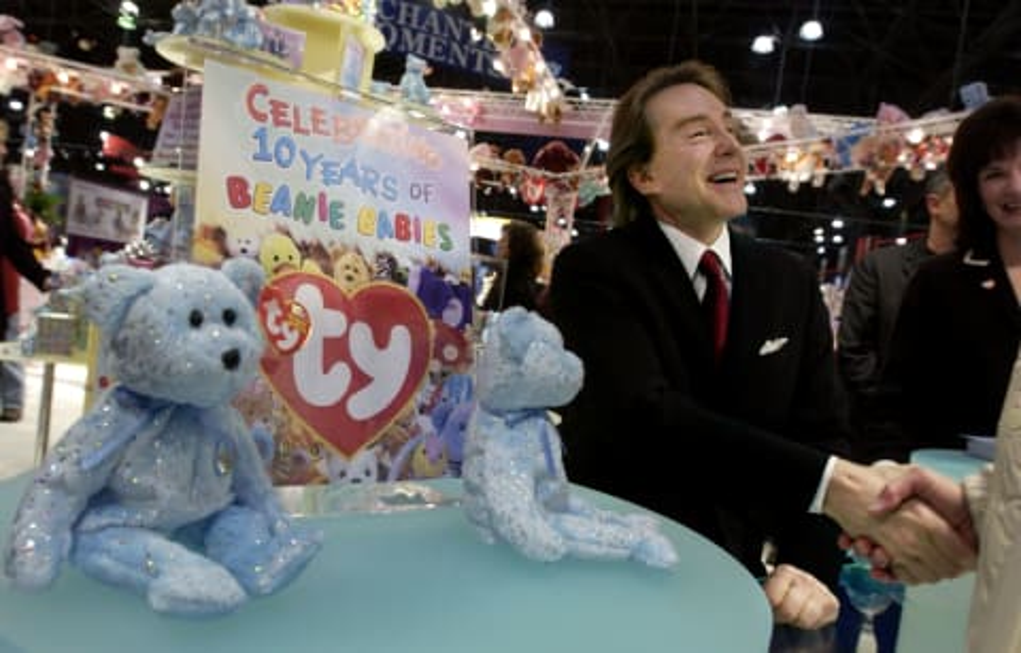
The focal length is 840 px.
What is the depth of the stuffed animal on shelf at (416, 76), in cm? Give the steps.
Edge pixels: (414, 55), (414, 103)
True size ≈ 7.9 cm
Size in pixels = 103 - 55 = 48 px
Depth = focal length × true size / size in pixels = 840 × 7.9 / 48 = 138.2 cm
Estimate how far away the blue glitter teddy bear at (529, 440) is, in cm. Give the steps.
Edge pixels: (523, 307), (653, 567)
True size ≈ 33.0 cm
Size in pixels = √((653 - 523)² + (567 - 307)²) = 291 px
Depth = focal length × true size / size in pixels = 840 × 33.0 / 291 = 95.3 cm
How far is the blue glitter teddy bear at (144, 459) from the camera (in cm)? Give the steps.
Edge pixels: (168, 263), (168, 614)
True size ≈ 30.7 cm
Size in pixels = 614 - 263 = 351 px
Depth = focal length × true size / size in pixels = 840 × 30.7 / 351 = 73.5 cm
